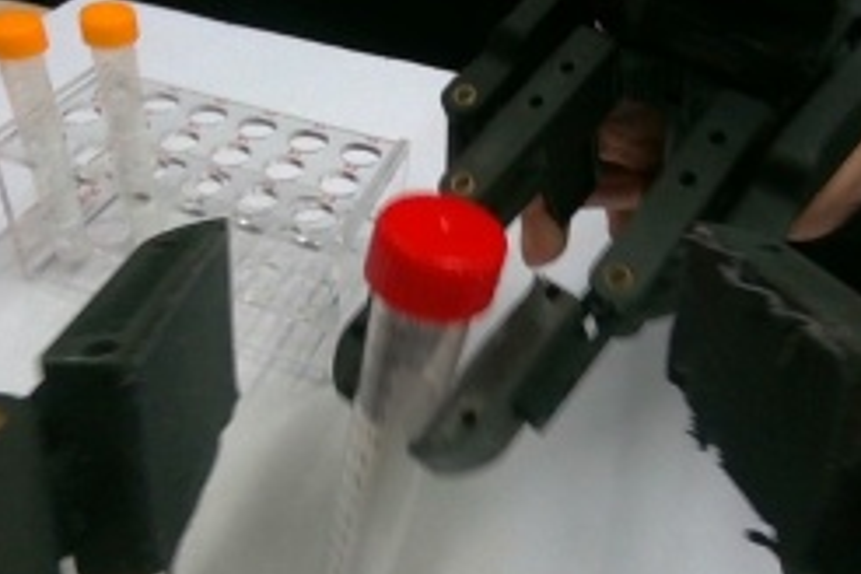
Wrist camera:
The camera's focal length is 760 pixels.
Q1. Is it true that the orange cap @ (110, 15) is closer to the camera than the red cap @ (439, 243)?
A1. no

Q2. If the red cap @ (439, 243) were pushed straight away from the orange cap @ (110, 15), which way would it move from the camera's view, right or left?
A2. right

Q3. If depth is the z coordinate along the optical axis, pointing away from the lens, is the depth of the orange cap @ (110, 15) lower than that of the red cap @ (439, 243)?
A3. no

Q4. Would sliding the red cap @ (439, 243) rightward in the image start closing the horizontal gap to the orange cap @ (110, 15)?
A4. no

